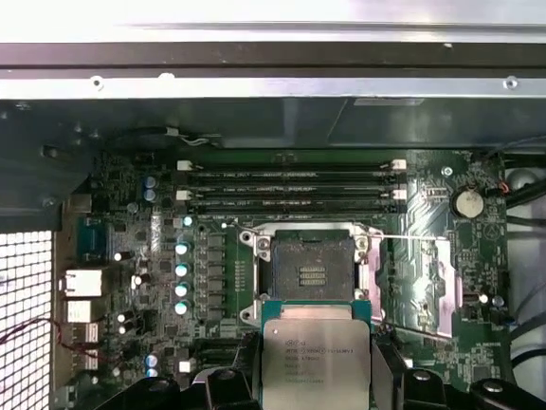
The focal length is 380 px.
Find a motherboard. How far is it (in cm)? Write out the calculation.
Location: (203, 234)
Edges: (73, 269), (507, 269)
Apparent size = 507 - 73 = 434 px
True size ≈ 30.0 cm
Depth = focal length · true size / apparent size = 380 · 30.0 / 434 = 26.3 cm
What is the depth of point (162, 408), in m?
0.097
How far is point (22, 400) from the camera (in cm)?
20.2
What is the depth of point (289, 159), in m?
0.272
